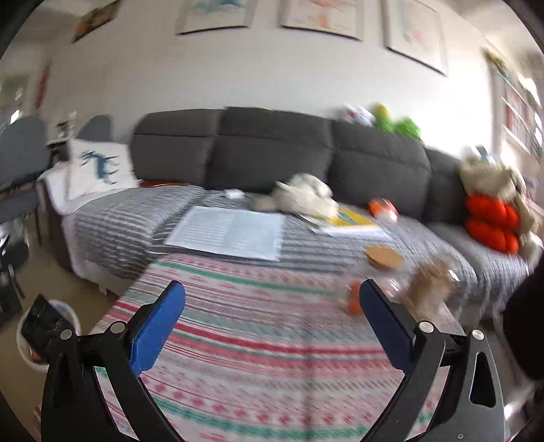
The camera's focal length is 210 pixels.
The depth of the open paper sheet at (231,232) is 55.3 centimeters.
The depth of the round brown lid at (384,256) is 36.2 centimeters.
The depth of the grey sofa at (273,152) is 94.3 centimeters.
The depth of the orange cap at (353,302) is 37.4 centimeters.
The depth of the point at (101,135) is 95.0 centimeters.
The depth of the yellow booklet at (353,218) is 72.8 centimeters.
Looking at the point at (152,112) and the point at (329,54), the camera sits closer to the point at (329,54).
